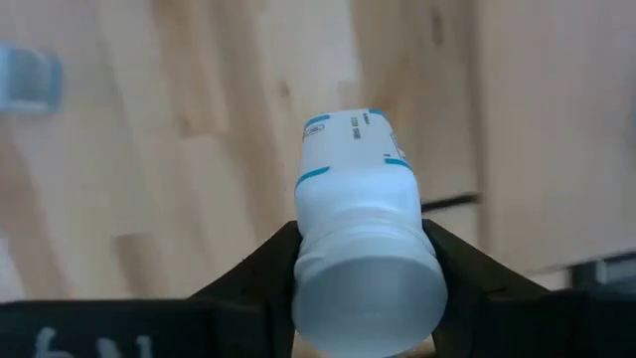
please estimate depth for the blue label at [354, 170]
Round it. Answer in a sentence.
Measured from the camera, the blue label at [354, 170] is 0.09 meters away.
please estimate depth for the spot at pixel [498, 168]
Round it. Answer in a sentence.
Measured from the camera, the spot at pixel [498, 168] is 0.18 meters away.
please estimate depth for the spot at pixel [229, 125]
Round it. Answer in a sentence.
Measured from the camera, the spot at pixel [229, 125] is 0.30 meters away.
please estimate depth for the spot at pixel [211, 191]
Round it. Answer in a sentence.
Measured from the camera, the spot at pixel [211, 191] is 0.31 meters away.
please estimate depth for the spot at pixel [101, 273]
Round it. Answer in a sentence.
Measured from the camera, the spot at pixel [101, 273] is 0.31 meters away.
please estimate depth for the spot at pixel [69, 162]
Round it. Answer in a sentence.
Measured from the camera, the spot at pixel [69, 162] is 0.29 meters away.
